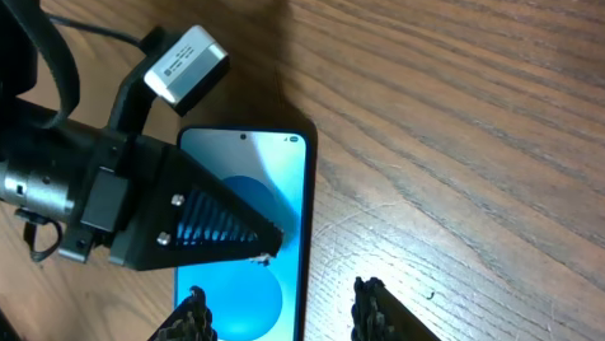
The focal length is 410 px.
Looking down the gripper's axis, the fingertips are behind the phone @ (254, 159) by 14.9cm.
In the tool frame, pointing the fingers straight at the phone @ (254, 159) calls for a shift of 1.0cm to the left and 2.2cm down.
